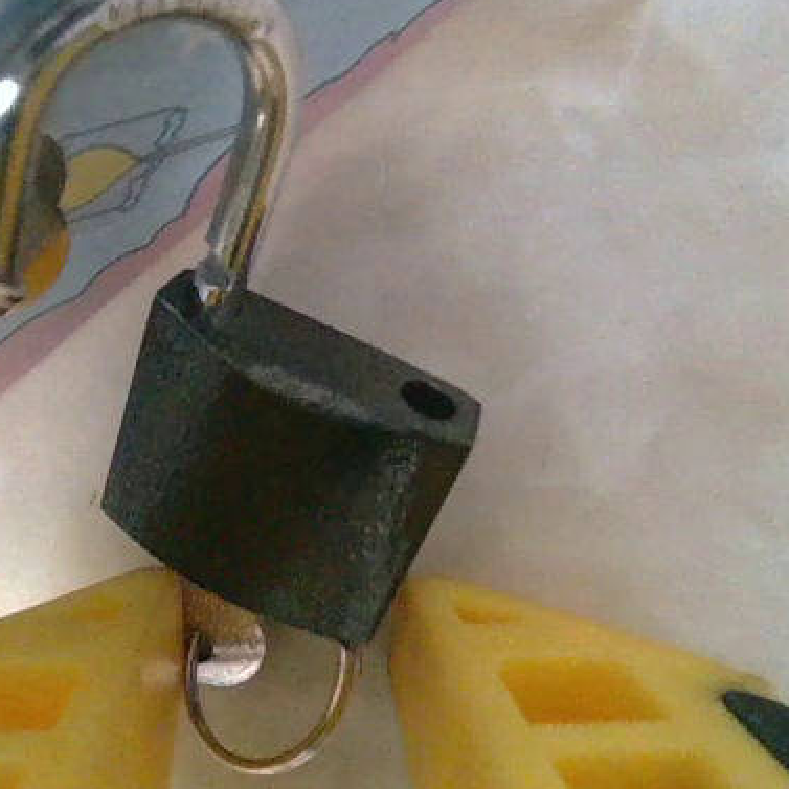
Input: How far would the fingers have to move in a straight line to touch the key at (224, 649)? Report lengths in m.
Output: 0.009
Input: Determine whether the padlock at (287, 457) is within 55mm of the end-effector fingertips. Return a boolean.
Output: True
